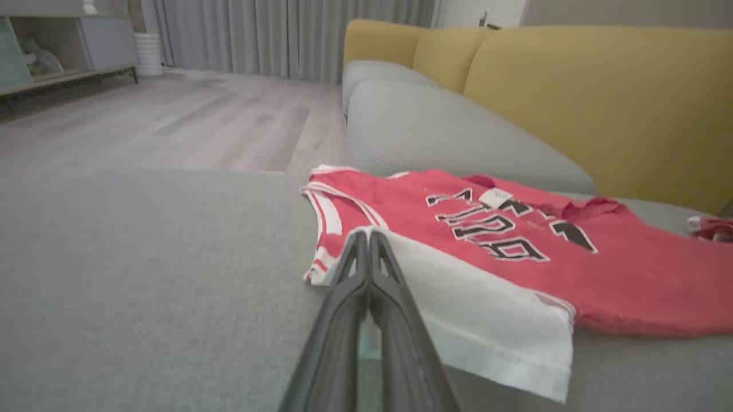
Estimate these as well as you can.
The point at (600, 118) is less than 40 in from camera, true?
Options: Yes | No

Yes

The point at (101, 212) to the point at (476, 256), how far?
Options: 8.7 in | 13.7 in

13.7 in

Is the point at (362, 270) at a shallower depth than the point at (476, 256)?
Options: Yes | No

Yes

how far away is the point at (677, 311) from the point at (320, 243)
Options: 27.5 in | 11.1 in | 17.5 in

11.1 in

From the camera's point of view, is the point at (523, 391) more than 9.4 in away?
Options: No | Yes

No

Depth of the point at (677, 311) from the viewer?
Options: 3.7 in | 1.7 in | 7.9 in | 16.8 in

7.9 in

